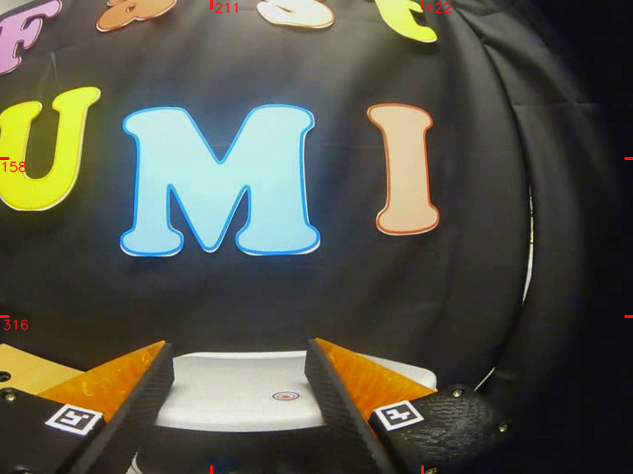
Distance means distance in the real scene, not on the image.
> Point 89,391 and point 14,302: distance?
0.656 metres
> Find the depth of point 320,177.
0.493 metres
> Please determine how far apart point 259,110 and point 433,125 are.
0.371 metres
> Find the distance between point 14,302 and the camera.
0.355 metres
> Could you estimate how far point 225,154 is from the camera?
0.444 metres
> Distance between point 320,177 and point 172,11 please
0.547 metres
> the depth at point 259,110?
0.451 metres
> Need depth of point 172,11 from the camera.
0.379 metres
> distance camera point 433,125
0.546 metres
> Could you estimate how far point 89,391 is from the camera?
0.070 metres
